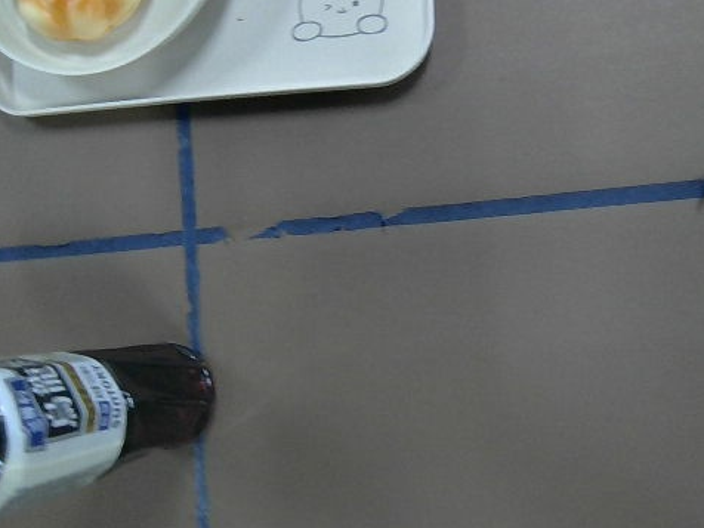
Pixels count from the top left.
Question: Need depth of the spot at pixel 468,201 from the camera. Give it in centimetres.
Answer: 40.0

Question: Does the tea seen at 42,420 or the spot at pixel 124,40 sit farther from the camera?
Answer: spot at pixel 124,40

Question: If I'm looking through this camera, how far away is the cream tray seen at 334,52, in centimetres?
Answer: 42.3

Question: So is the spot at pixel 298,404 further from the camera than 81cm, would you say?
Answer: No

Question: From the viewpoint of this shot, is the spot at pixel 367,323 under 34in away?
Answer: Yes

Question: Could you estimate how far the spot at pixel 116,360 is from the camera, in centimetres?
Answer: 35.4

